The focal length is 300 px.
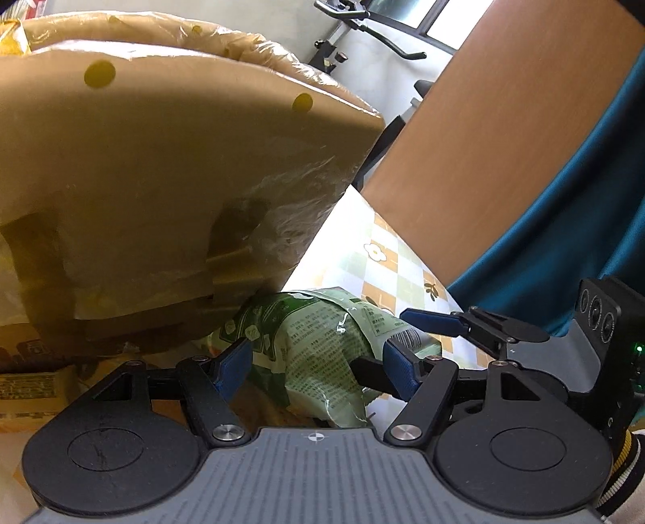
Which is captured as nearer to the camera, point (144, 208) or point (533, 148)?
point (144, 208)

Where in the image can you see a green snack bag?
(319, 351)

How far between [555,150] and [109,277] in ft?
1.760

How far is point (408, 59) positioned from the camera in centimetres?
93.1

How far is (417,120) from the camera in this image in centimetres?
52.2

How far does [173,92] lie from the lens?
0.214ft

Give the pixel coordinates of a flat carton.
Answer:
(28,387)

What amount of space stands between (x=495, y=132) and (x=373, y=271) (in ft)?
1.103

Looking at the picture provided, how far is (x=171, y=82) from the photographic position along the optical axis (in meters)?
0.063

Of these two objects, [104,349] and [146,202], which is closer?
[146,202]

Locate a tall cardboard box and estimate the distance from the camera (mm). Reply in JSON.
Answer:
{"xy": [141, 181], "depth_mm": 80}

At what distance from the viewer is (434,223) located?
532 millimetres

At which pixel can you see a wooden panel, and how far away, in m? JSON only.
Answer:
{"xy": [504, 161], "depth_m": 0.405}

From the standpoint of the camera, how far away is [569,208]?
1.118 ft

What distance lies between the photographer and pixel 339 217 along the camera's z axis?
40.9 cm

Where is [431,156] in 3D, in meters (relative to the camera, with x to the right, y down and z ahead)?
(0.214, -0.214, 0.516)

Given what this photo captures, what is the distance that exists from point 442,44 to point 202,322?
1292mm

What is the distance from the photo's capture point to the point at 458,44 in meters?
0.851

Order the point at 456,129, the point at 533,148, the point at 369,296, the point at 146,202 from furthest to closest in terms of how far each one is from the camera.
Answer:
the point at 456,129 > the point at 533,148 > the point at 369,296 > the point at 146,202

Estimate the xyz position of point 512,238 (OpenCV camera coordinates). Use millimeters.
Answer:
(318, -50, 419)

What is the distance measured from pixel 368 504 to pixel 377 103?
50.97 inches
